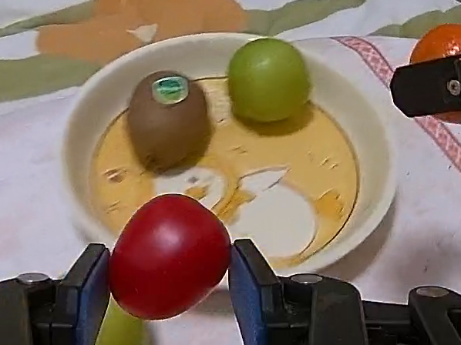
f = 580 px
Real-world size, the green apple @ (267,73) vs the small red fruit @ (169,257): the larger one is the green apple.
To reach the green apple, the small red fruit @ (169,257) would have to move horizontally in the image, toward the right.
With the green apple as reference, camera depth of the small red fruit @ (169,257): closer.
